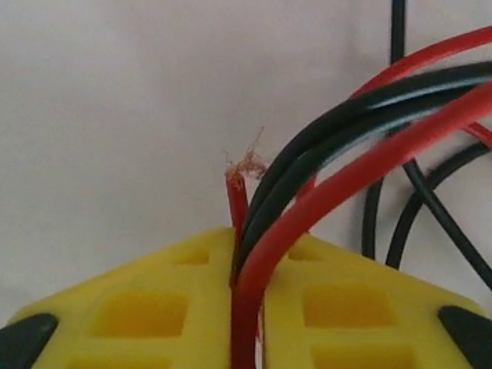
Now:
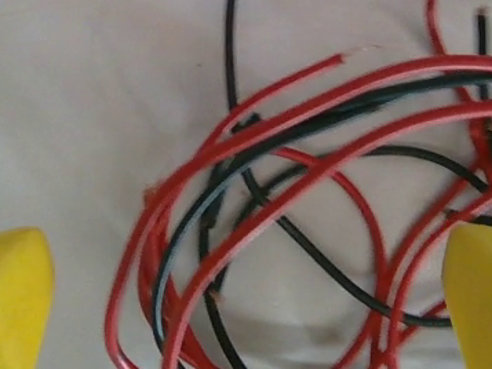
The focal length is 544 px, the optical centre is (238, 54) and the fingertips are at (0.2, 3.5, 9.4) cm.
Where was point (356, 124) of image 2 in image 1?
out of view
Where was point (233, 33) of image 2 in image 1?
out of view
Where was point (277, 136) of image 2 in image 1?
[467, 102]
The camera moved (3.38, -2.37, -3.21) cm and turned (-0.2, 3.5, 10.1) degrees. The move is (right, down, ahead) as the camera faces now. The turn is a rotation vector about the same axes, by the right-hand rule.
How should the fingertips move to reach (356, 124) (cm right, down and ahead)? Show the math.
Match in image 1: out of view, so can't triangulate
Depth ≈ 17.4 cm
Right of the camera = (x - centre x) × depth / focal length = (356 - 238) × 17.4 / 544 = 3.8 cm
Down from the camera = (y - centre y) × depth / focal length = (124 - 54) × 17.4 / 544 = 2.2 cm
Offset = (right, down, depth) - fingertips = (3.8, 2.2, 17.4) - (0.2, 3.5, 9.4) = (3.6, -1.3, 8.0) cm
Is that point where the fingertips would close? no
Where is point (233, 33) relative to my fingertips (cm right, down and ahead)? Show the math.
Match in image 1: out of view, so can't triangulate
Depth ≈ 17.2 cm
Right of the camera = (x - centre x) × depth / focal length = (233 - 238) × 17.2 / 544 = -0.2 cm
Down from the camera = (y - centre y) × depth / focal length = (33 - 54) × 17.2 / 544 = -0.7 cm
Offset = (right, down, depth) - fingertips = (-0.2, -0.7, 17.2) - (0.2, 3.5, 9.4) = (-0.4, -4.2, 7.8) cm
Is that point where the fingertips would close? no
